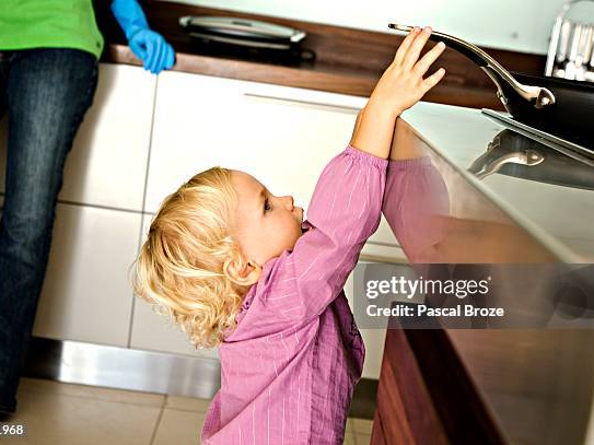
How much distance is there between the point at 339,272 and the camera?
1.09 m

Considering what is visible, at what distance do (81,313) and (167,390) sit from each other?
318mm

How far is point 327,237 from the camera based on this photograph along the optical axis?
42.0 inches

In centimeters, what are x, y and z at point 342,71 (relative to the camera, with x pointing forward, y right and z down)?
(243, 13, -41)

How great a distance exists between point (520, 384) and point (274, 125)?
6.16 ft

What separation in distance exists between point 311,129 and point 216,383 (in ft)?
2.42

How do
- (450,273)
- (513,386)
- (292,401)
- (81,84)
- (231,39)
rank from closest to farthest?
(513,386), (450,273), (292,401), (81,84), (231,39)

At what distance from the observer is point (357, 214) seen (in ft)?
3.41

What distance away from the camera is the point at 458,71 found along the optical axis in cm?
264

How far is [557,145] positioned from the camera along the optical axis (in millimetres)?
851

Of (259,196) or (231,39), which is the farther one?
(231,39)

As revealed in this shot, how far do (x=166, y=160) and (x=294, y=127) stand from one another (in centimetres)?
34

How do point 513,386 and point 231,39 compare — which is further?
point 231,39

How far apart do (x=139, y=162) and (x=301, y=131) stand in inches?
16.8

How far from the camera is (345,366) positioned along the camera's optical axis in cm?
120

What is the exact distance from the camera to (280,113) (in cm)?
228

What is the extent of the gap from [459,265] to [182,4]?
2.27 m

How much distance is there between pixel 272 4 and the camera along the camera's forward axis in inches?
107

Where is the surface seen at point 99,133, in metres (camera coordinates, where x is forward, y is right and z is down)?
(2.29, -0.51, -0.23)

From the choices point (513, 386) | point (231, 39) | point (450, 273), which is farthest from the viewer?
point (231, 39)

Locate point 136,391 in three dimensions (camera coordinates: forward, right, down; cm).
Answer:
(244, -44, 46)

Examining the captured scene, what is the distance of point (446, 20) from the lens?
2731 mm

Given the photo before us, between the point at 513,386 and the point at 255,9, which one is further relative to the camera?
the point at 255,9
